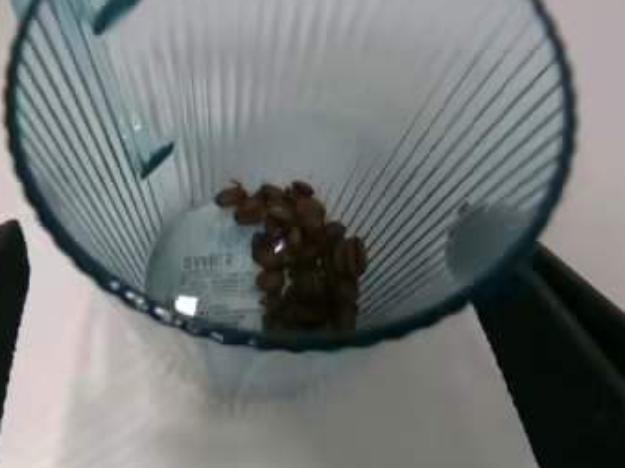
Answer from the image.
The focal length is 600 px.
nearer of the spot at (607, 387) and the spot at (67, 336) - the spot at (607, 387)
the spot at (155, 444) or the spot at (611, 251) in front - the spot at (155, 444)
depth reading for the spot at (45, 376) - 6.6 inches
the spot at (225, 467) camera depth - 6.6 inches
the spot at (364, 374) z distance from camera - 7.3 inches
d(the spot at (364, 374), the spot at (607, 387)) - 4.1 inches
